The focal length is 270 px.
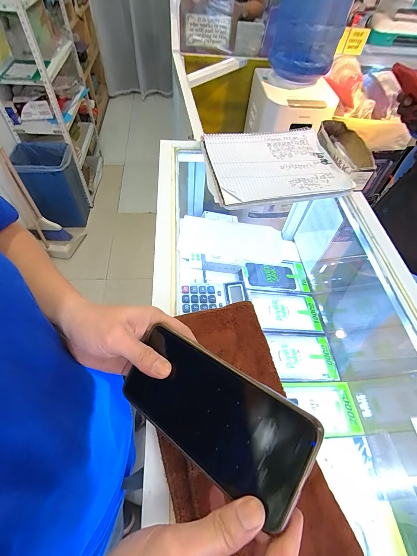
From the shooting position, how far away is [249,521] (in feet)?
0.566

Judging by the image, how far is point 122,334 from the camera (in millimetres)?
246

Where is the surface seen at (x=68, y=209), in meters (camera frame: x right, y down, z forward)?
(-0.936, -0.460, 1.800)

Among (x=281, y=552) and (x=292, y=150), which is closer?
(x=281, y=552)

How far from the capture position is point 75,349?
27.6 cm

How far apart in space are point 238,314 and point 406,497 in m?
0.489

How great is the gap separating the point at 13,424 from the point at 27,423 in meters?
0.013

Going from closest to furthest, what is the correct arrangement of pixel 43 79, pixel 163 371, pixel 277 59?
pixel 163 371 < pixel 277 59 < pixel 43 79

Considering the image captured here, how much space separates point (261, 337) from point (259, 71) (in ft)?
4.745

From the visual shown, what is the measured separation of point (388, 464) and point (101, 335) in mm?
597

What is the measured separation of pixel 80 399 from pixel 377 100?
179.0 cm

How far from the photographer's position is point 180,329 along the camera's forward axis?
0.880 ft

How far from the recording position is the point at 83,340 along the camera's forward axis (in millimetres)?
252

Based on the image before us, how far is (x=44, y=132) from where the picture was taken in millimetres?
1618

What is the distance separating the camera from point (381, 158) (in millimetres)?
1622

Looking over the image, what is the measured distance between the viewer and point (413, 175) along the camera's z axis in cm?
68.9

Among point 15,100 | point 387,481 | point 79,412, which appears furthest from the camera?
point 15,100

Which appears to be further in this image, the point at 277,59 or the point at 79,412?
the point at 277,59

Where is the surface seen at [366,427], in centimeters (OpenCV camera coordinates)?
(32.1, 30.5, 54.7)

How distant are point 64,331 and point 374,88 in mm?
1816

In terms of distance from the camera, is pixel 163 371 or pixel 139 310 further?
pixel 139 310

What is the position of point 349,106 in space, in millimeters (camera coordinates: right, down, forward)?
(690, -838, 1312)

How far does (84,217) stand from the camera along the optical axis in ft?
6.267
